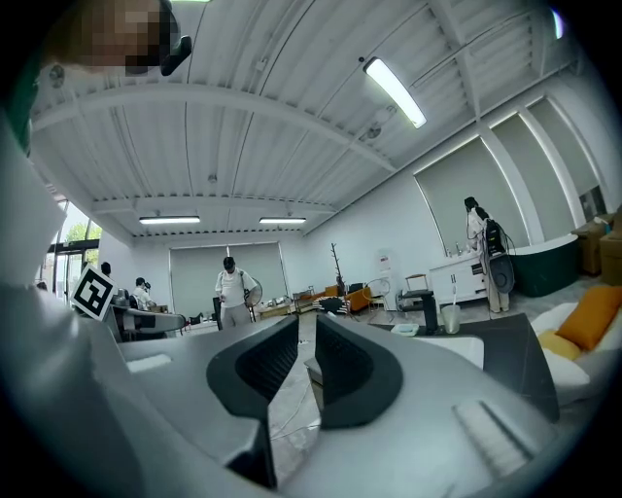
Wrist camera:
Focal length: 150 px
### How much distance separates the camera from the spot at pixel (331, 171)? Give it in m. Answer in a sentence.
The spot at pixel (331, 171) is at a depth of 2.520 metres.

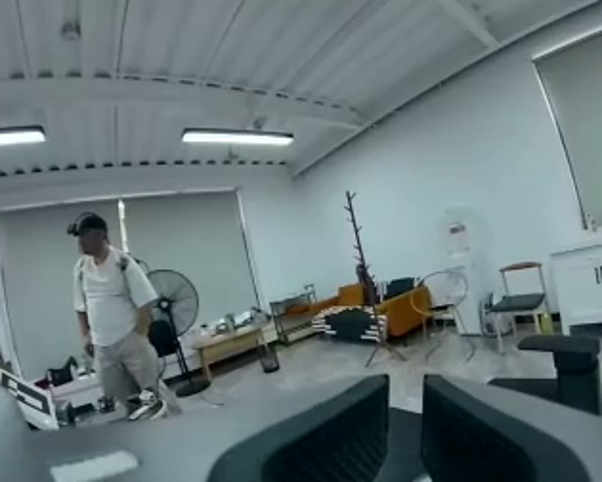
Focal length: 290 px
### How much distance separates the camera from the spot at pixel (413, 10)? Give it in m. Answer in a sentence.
The spot at pixel (413, 10) is at a depth of 1.759 metres.

